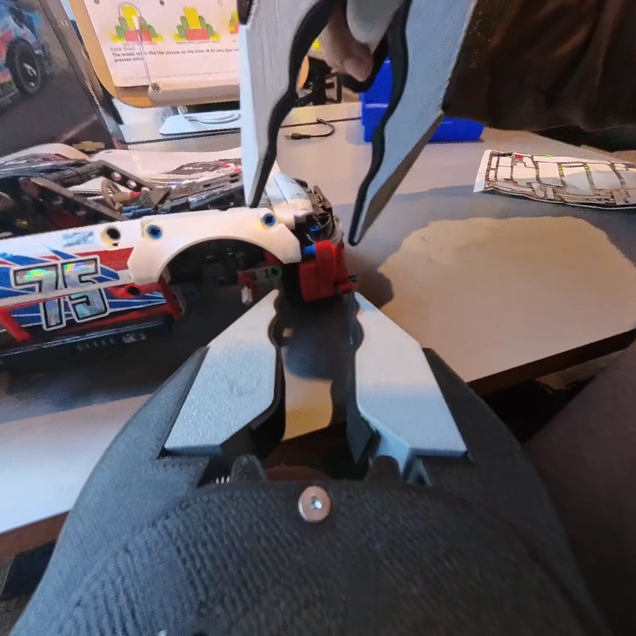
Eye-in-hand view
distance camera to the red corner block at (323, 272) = 13.5 cm
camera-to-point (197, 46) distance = 42.8 cm
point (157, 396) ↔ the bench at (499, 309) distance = 20.2 cm
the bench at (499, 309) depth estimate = 18.3 cm
